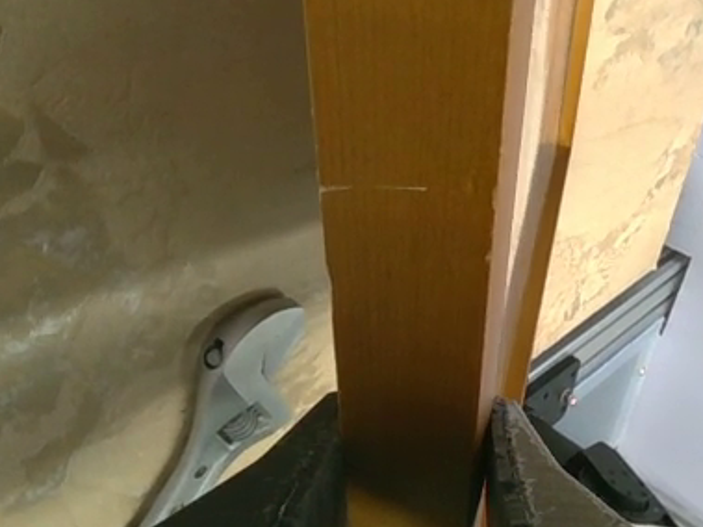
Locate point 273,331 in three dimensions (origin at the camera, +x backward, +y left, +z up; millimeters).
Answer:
(-344, 31, -29)

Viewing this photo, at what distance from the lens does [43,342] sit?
283mm

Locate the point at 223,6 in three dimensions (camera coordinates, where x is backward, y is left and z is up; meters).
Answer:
(-0.269, 0.040, 0.084)

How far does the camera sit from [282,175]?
12.73 inches

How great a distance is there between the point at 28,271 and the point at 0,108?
55 mm

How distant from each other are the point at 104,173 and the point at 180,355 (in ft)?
0.30

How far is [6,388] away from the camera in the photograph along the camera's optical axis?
281 mm

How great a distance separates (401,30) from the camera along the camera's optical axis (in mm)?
85

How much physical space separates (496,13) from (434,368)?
1.95 inches

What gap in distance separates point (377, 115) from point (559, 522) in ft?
0.16

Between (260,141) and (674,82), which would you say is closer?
(260,141)

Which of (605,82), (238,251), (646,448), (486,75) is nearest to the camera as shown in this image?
(486,75)

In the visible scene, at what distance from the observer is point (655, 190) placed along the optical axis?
62.6 centimetres

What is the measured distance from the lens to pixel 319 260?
14.33 inches

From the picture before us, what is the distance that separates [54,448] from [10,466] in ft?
0.05

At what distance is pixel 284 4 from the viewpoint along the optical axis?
28.5cm

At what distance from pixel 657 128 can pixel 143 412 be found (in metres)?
0.42

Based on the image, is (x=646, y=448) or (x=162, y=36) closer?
(x=162, y=36)

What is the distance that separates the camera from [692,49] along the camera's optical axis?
0.55m

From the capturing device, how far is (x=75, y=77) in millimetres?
246

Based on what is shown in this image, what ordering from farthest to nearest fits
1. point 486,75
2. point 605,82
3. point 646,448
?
point 646,448, point 605,82, point 486,75

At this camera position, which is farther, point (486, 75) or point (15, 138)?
point (15, 138)

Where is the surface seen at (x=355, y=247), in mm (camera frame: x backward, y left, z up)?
(-101, -1, 2)
